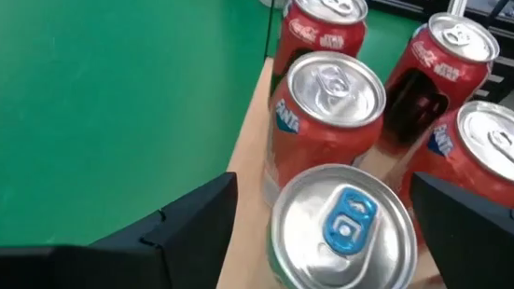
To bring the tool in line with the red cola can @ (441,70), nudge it right.
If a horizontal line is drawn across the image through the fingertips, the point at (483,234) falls below it.
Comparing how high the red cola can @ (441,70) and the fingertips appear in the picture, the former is higher.
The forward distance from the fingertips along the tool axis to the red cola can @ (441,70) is 12 cm.
